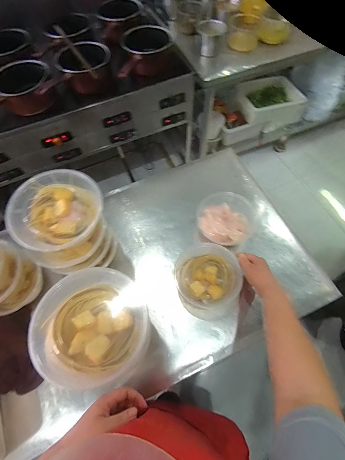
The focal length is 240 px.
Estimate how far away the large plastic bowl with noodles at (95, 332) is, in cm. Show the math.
Endpoints: (88, 268), (88, 390)
Physical span ≈ 19.6 cm
Apparent span = 390 − 268 = 122 px
Distance from the camera = focal length × physical span / apparent span = 240 × 19.6 / 122 = 38.6 cm
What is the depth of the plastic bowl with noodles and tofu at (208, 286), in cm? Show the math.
Endpoints: (208, 242), (208, 320)
Physical span ≈ 21.4 cm
Apparent span = 320 − 242 = 78 px
Distance from the camera = focal length × physical span / apparent span = 240 × 21.4 / 78 = 65.8 cm
